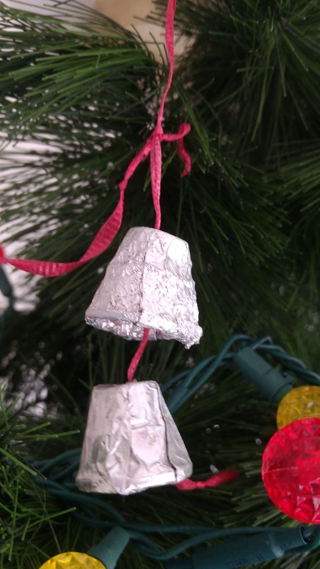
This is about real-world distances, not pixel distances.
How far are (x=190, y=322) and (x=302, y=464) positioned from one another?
71 mm

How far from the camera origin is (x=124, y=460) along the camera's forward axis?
0.24m

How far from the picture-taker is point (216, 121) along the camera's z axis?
1.35 ft

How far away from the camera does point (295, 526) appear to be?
260 millimetres

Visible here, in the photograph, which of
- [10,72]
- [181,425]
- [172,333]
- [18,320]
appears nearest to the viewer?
[172,333]

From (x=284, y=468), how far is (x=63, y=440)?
175 millimetres

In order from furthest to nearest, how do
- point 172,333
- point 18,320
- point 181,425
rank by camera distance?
point 18,320
point 181,425
point 172,333

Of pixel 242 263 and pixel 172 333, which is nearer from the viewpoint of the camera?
pixel 172 333

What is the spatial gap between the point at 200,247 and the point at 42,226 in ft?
0.37

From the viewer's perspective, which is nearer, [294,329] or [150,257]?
[150,257]

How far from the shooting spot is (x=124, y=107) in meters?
0.35

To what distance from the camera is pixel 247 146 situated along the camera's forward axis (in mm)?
401

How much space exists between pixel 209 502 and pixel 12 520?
112 millimetres

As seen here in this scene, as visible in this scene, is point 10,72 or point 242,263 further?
point 242,263

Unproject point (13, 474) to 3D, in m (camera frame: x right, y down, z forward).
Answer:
(-0.06, 0.08, 0.26)

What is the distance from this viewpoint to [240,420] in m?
0.36

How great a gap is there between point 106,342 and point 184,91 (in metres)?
0.17

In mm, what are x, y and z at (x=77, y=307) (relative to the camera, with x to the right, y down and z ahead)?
(-59, 16, 431)

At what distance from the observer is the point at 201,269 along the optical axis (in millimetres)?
372

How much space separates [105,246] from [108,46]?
11cm

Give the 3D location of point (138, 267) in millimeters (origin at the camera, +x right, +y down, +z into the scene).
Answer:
(-9, -7, 246)

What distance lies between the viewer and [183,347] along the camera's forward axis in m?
0.41

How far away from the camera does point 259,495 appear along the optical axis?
0.29m
